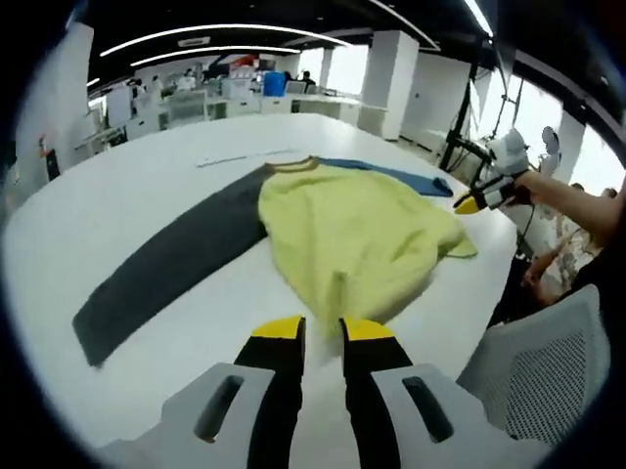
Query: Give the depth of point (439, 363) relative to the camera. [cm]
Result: Roughly 15.6 cm
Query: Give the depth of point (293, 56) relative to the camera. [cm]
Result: Roughly 516.7 cm
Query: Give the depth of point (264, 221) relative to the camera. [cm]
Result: Roughly 27.9 cm
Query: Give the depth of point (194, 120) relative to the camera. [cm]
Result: Roughly 163.5 cm
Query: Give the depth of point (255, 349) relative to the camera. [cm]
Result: Roughly 7.5 cm
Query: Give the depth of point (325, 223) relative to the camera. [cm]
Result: Roughly 29.8 cm
